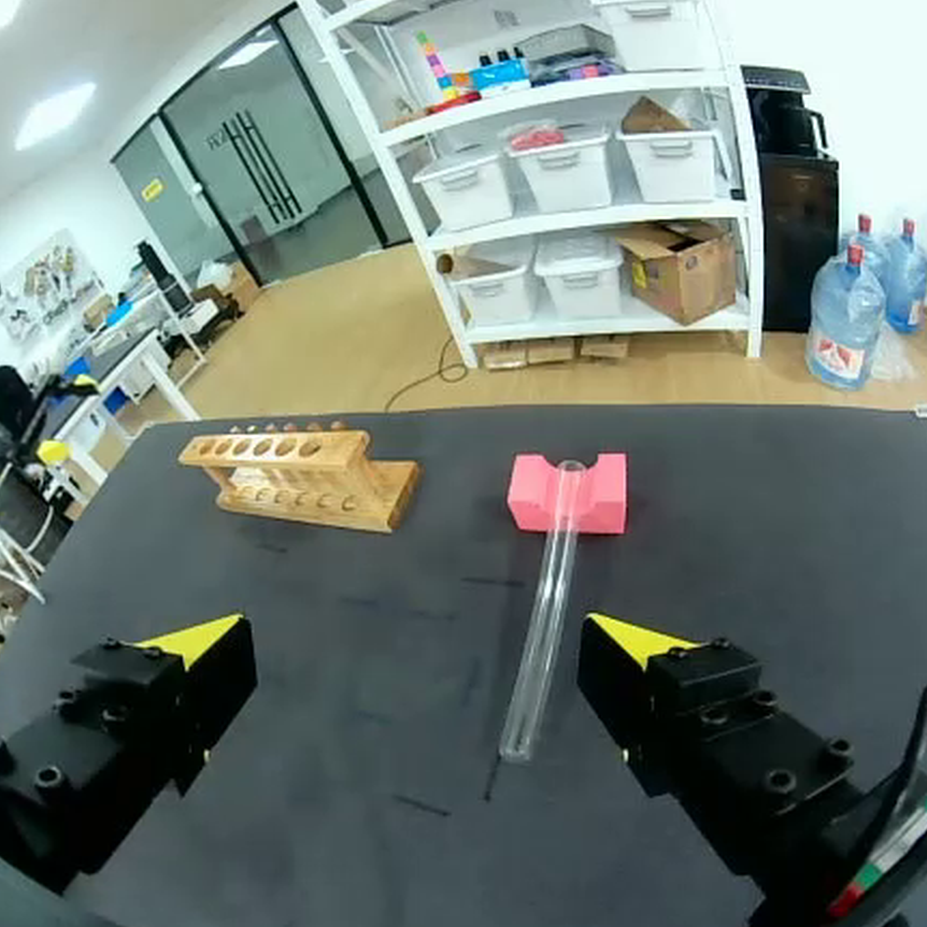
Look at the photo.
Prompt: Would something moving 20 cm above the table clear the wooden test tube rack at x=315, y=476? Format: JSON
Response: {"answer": true}

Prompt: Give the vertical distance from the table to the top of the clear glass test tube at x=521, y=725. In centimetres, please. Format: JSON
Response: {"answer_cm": 2.3}

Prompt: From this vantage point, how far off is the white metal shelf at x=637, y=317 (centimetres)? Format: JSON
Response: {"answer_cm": 140.3}

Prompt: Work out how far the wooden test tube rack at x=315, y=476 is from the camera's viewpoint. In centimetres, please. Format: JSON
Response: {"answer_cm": 43.7}

